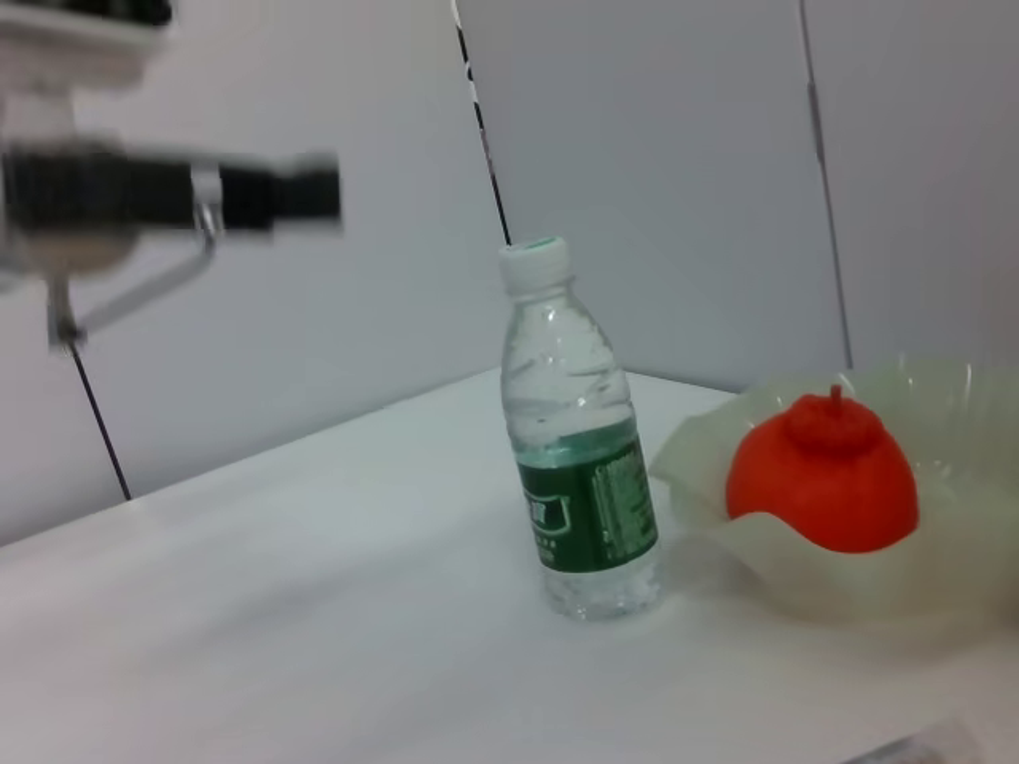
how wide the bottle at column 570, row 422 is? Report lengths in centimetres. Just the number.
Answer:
5.7
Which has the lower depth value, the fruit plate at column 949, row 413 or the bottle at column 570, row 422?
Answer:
bottle
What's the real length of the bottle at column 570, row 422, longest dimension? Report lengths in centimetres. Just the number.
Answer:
17.6
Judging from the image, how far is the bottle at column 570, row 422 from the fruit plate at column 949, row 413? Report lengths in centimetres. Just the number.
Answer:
22.3
